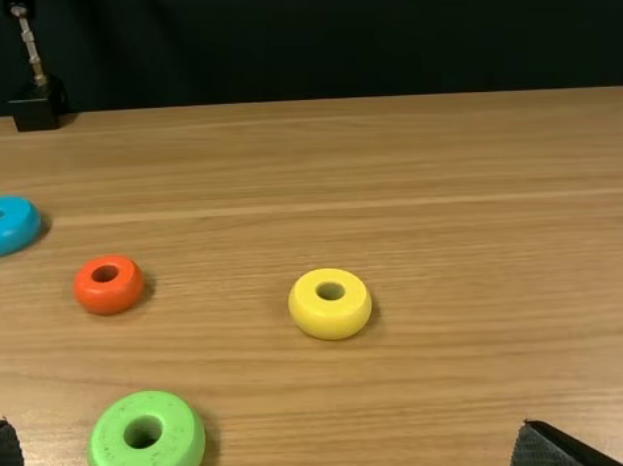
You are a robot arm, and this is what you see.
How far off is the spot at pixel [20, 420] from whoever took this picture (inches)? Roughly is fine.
10 in.
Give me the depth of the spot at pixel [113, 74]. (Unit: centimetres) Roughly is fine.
68 cm.
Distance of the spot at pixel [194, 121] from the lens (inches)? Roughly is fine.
22 in.
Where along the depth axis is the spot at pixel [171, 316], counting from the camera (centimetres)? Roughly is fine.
31 cm.
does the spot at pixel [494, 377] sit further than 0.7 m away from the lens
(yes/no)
No.
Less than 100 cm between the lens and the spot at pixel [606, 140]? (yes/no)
Yes.
